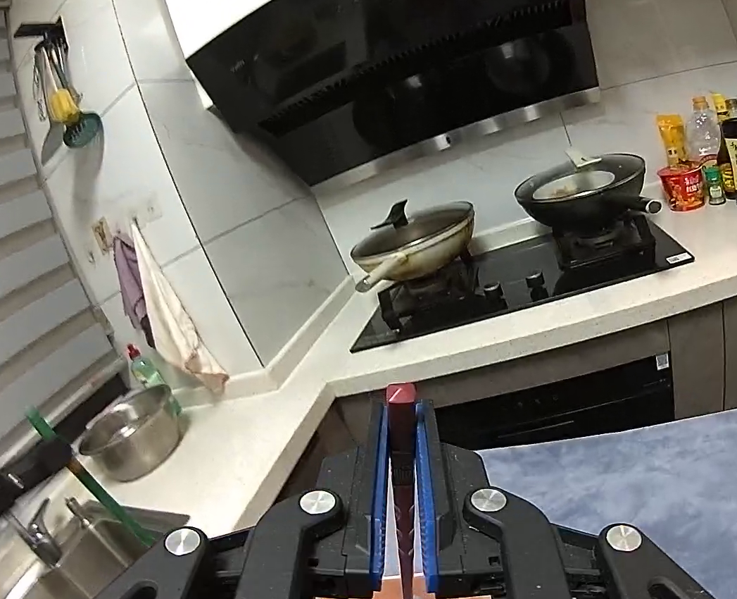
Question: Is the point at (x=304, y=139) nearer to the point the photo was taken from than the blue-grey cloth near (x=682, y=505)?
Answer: no

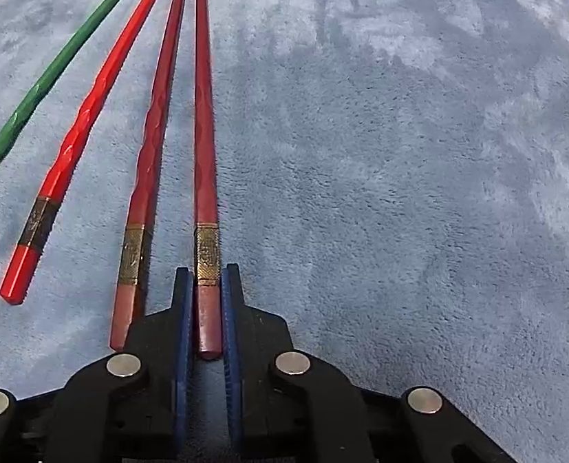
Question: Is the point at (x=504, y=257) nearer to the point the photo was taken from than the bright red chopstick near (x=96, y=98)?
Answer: yes

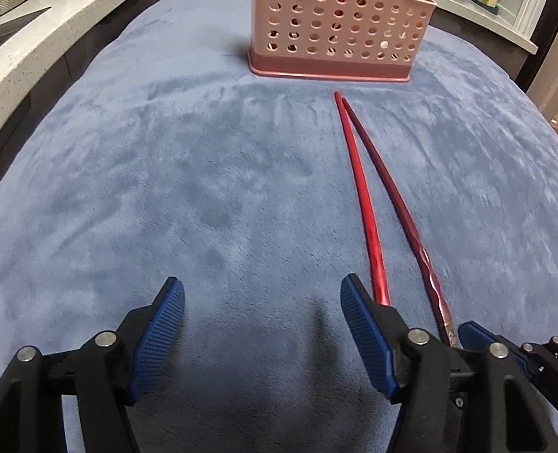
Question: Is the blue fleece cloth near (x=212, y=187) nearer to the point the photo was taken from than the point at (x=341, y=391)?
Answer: no

